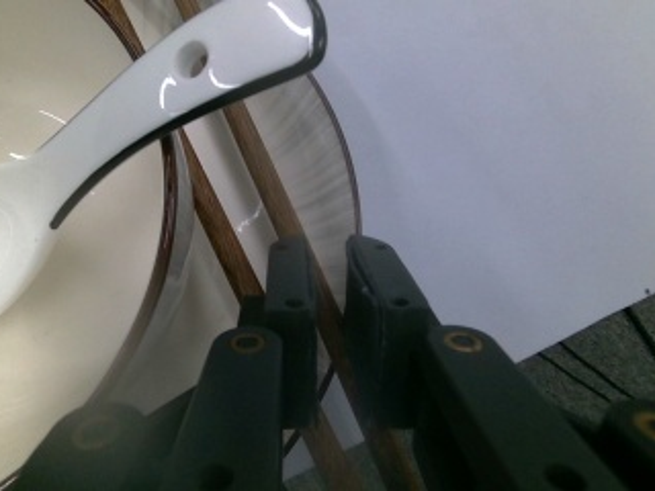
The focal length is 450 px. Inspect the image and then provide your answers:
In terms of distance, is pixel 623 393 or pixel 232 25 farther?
pixel 623 393

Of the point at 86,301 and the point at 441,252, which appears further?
the point at 441,252

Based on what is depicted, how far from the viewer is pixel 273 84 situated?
0.223ft

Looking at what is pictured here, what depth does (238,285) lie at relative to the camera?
0.330 ft

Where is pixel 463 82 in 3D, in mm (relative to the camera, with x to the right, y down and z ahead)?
(47, -57, 160)

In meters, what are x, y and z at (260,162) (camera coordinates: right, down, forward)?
(-0.017, -0.021, 0.113)

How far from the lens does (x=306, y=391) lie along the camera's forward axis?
7.9 centimetres

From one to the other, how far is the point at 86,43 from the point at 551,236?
0.145 meters

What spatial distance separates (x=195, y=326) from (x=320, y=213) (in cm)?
5.2

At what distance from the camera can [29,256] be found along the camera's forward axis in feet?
0.361

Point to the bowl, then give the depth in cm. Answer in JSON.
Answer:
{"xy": [7, 338], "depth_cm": 11.8}

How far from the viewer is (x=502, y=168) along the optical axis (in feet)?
0.510

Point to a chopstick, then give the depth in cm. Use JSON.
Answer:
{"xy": [291, 219], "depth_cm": 11.3}

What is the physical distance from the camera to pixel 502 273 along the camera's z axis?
0.493 feet

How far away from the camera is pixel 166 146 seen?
0.076 meters

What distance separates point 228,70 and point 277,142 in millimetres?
68

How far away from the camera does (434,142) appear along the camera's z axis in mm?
156

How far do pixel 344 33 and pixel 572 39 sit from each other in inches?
3.19

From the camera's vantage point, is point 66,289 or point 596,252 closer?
point 66,289
